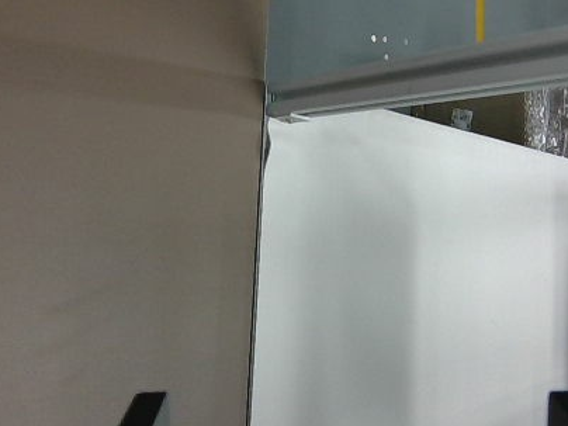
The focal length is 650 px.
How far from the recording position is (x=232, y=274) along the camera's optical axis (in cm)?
62.2

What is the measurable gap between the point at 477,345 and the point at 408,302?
173mm

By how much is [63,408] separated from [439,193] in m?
0.558

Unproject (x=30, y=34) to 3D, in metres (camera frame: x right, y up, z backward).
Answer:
(-0.190, 0.134, -0.485)

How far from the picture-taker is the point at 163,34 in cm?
56.4

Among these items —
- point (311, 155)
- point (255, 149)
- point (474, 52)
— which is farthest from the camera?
point (311, 155)

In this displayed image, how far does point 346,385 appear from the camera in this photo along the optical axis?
738mm

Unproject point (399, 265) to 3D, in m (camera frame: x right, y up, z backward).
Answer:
(0.145, -0.065, -0.816)

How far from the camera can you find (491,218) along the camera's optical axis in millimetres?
979

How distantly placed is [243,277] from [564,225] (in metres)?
0.748

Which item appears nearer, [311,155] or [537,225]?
[311,155]

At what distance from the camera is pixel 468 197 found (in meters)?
0.939

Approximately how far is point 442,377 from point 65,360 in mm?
520

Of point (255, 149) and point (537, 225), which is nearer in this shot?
point (255, 149)

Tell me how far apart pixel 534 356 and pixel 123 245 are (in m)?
0.754

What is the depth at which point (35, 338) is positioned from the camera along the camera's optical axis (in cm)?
50.1

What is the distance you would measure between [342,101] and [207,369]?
0.273 metres

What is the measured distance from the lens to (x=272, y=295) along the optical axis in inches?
26.46

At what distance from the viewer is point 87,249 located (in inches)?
20.64

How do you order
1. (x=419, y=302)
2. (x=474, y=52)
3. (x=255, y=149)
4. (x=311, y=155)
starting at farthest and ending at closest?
(x=419, y=302) > (x=311, y=155) > (x=255, y=149) > (x=474, y=52)

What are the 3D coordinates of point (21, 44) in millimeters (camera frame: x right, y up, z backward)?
(-194, 125, -481)

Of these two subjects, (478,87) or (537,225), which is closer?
(478,87)

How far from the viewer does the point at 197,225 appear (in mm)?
594
